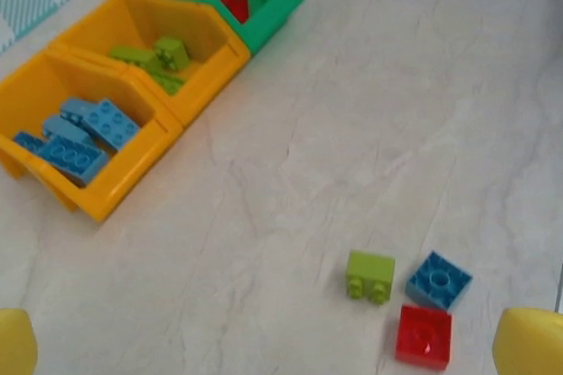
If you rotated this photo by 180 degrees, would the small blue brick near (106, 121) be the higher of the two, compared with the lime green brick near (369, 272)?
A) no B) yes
A

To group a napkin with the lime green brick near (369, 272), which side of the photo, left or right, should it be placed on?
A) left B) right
B

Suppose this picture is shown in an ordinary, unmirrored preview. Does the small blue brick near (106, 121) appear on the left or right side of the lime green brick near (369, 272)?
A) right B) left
B

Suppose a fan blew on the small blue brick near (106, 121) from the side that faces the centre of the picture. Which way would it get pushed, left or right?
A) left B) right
A

